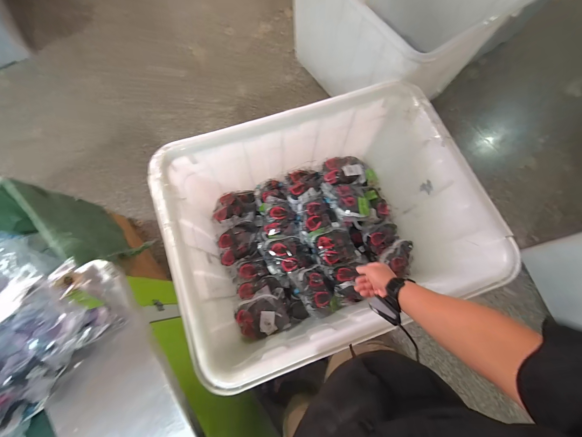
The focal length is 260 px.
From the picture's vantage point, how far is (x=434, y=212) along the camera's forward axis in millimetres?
964

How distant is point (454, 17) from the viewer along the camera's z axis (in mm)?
1418

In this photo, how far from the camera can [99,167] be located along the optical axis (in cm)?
153.5

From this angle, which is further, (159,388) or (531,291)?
(531,291)

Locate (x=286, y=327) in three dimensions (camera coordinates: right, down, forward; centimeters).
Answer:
(-1.8, 40.3, 96.0)

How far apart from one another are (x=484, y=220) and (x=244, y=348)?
2.933 ft

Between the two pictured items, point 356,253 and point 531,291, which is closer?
point 356,253

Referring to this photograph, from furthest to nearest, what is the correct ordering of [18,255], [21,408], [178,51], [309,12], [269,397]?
[178,51]
[309,12]
[269,397]
[18,255]
[21,408]

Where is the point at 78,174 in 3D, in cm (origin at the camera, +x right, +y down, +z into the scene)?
(-125.7, -25.8, 153.3)

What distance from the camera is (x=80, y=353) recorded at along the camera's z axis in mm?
634

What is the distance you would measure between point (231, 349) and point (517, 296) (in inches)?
63.05

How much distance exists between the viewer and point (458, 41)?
1174 mm

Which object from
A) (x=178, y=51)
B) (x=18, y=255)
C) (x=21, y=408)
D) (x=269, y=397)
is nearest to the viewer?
(x=21, y=408)

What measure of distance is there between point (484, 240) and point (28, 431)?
4.149 feet

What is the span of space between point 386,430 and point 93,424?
65.0cm

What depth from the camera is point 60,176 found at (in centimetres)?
152.7

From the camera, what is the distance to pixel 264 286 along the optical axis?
95.7cm

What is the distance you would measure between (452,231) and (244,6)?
2.072 m

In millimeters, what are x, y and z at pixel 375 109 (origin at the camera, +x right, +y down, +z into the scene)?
(324, -415, 991)

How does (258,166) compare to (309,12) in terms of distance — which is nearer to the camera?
(258,166)

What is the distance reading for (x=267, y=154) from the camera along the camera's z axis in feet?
3.337

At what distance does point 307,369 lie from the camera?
1147 mm

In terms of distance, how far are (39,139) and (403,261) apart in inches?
83.71
